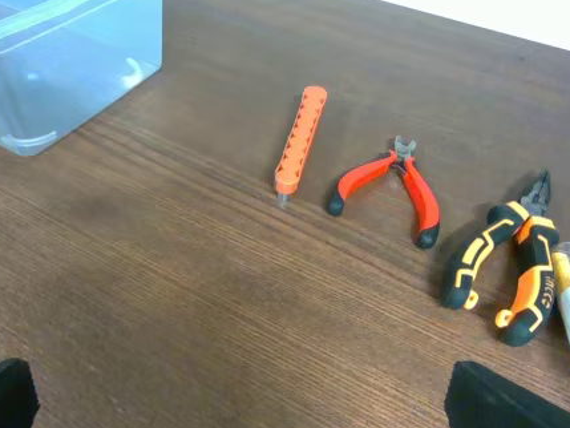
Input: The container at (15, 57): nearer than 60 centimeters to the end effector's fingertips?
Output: Yep
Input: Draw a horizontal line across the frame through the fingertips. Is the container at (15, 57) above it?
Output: Yep
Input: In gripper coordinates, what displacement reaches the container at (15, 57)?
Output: Left 13.6 centimeters, up 5.5 centimeters and forward 20.5 centimeters
